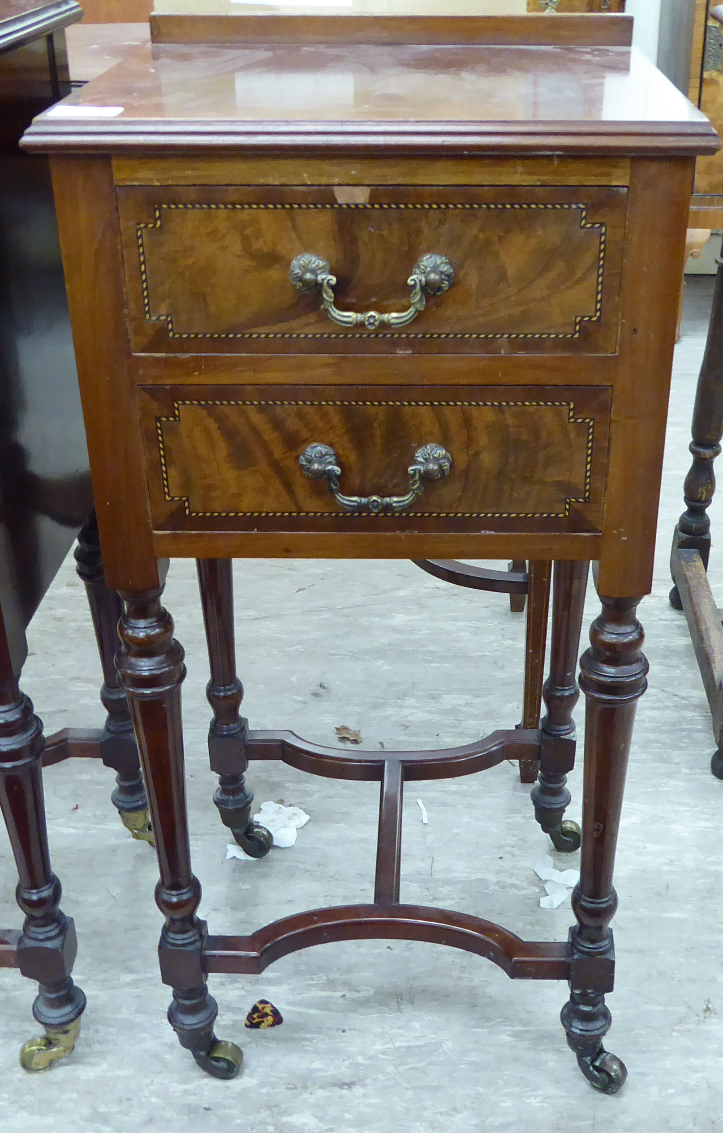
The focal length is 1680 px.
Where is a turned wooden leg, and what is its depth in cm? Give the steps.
Pixel: (598, 831)
Endpoints: (588, 1079), (615, 600)
Span in pixels = √((615 − 588)² + (1079 − 600)²) = 480 px
Actual span ≈ 36.9 cm
Depth = focal length × actual span / span in pixels = 1680 × 36.9 / 480 = 129.2 cm
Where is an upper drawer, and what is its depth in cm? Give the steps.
Pixel: (373, 264)
Endpoints: (125, 264), (617, 271)
Span in pixels = √((617 − 125)² + (271 − 264)²) = 492 px
Actual span ≈ 31.9 cm
Depth = focal length × actual span / span in pixels = 1680 × 31.9 / 492 = 108.9 cm
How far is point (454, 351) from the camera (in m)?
1.11
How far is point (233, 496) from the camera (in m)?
1.16
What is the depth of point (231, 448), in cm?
114.5
